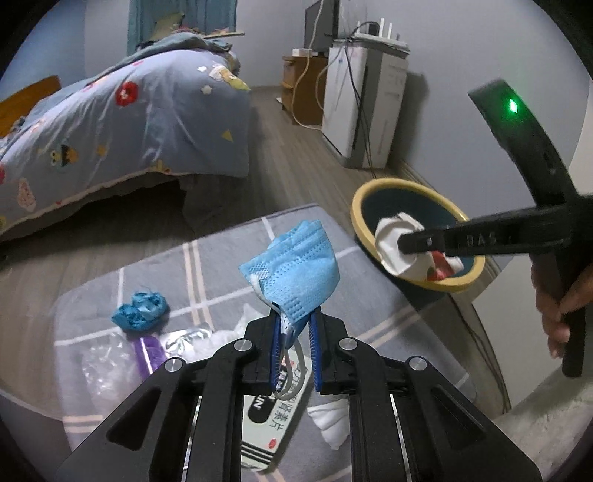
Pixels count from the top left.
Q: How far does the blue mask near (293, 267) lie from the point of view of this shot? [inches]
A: 4.4 inches.
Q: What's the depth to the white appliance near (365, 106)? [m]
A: 0.782 metres.
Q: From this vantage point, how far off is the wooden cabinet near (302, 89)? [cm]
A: 121.9 centimetres.
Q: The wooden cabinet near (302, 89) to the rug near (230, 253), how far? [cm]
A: 135.8 centimetres.
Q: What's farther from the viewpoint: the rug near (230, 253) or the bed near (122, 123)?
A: The bed.
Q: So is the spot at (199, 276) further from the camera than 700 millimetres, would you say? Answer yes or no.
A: No.
